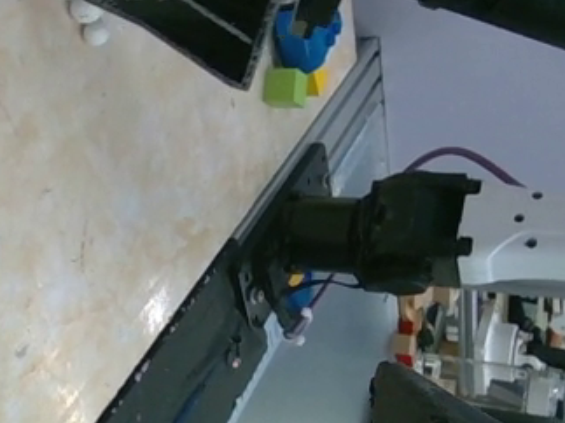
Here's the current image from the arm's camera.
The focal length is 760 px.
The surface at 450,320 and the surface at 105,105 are one hundred four centimetres apart.
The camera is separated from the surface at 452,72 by eighty-six centimetres.
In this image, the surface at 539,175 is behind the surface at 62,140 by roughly fifty-one centimetres.
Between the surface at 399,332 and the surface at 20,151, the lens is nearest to the surface at 20,151.
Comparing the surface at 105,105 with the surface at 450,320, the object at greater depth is the surface at 450,320.
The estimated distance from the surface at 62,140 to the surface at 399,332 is seventy-four centimetres.
